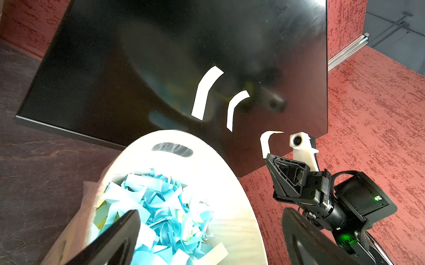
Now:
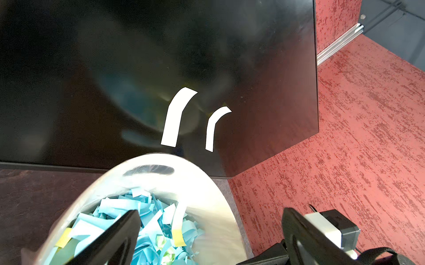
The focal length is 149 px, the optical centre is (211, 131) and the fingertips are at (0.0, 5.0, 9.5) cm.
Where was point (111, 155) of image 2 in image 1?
[138, 134]
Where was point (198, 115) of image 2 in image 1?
[218, 102]
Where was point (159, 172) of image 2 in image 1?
[179, 153]
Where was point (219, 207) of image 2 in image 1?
[235, 195]
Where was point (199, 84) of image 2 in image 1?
[226, 65]
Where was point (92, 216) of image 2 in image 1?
[120, 186]
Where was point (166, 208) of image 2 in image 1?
[184, 187]
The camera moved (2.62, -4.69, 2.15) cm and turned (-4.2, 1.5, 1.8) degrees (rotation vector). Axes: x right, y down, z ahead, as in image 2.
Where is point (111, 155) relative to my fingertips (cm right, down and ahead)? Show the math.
In image 1: (138, 134)
Lens distortion: small
Corrected for the turn = (138, 134) rotated by (4.2, -1.5, -1.8) degrees = (133, 125)
Parallax in y = 125 - 155 = -30 px
Pixels from centre = 125 - 131 = -6 px
Depth = (focal length * move down - pixels from centre * move ahead) / parallax = (149 * (-4.69) - (-6) * 2.15) / (-30) = (-698.81 - (-12.9)) / (-30) = -685.91 / (-30) = 22.9 cm
Right of the camera ≈ -15.3 cm
Down from the camera ≈ 3.5 cm
Offset = (right, down, depth) - fingertips = (-15.3, 3.5, 22.9) - (0.0, 5.0, 9.5) = (-15.3, -1.5, 13.4) cm
Between the fingers? no
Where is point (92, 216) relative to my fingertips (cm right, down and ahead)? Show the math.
In image 1: (120, 186)
Lens distortion: small
Corrected for the turn = (120, 186) rotated by (4.2, -1.5, -1.8) degrees = (119, 178)
Parallax in y = 178 - 216 = -38 px
Pixels from centre = 178 - 131 = 47 px
Depth = (focal length * move down - pixels from centre * move ahead) / parallax = (149 * (-4.69) - 47 * 2.15) / (-38) = (-698.81 - 101.05) / (-38) = -799.86 / (-38) = 21.0 cm
Right of the camera ≈ -16.8 cm
Down from the camera ≈ 11.2 cm
Offset = (right, down, depth) - fingertips = (-16.8, 11.2, 21.0) - (0.0, 5.0, 9.5) = (-16.8, 6.2, 11.5) cm
Between the fingers? no
